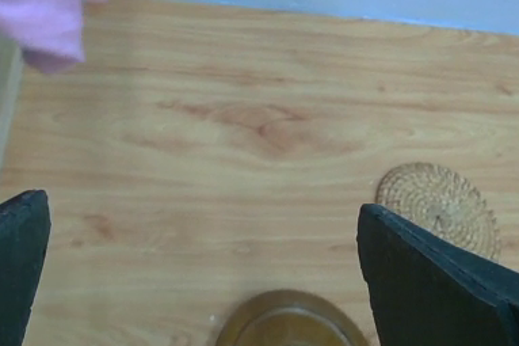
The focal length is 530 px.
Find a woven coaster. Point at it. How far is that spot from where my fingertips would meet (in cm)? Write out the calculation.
Where the fingertips would meet: at (200, 209), depth ~ 14.9 cm
Woven coaster: at (428, 193), depth ~ 44.5 cm
Forward = object depth - fingertip depth = 44.5 - 14.9 = 29.6 cm
Right of the fingertips ~ 19.1 cm
Down from the fingertips ~ 2.4 cm
Straight-line distance = sqrt(forward**2 + right**2 + down**2) = sqrt(29.6**2 + 19.1**2 + 2.4**2) = 35.3 cm
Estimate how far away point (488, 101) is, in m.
0.53
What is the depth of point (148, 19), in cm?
49.3
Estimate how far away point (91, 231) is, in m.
0.36
